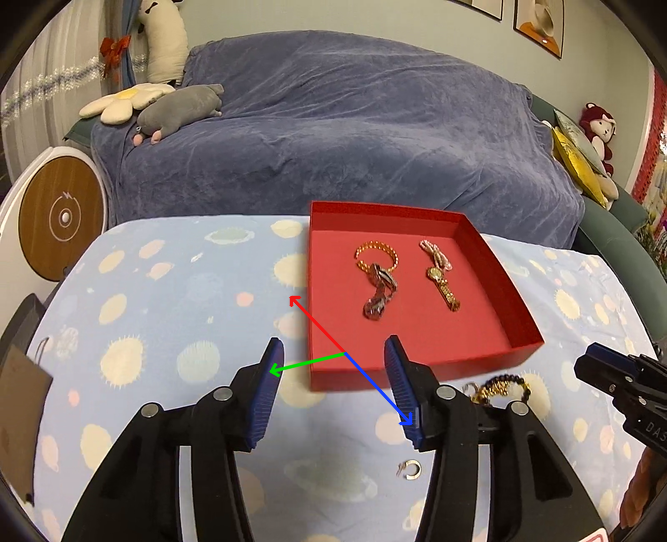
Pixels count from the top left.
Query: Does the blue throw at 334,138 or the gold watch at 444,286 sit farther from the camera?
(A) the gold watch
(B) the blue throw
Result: B
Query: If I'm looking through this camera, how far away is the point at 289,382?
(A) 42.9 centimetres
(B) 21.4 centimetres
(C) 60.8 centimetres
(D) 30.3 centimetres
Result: B
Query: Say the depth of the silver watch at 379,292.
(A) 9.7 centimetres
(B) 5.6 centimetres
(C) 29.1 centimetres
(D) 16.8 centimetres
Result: C
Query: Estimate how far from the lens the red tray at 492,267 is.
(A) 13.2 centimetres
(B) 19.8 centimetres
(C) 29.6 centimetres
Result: C
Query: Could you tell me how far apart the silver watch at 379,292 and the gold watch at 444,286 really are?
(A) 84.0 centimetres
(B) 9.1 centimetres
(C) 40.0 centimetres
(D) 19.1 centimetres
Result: B
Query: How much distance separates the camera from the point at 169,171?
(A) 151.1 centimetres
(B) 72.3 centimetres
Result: B
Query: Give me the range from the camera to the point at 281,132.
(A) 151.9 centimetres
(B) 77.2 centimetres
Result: B
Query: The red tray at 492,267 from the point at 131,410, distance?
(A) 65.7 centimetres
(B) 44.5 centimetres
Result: B
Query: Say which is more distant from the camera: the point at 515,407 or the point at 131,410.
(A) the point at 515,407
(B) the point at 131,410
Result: B
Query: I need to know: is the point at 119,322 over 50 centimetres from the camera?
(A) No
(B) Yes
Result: A
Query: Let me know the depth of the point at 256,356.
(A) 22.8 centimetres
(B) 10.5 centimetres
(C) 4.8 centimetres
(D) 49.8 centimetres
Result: A
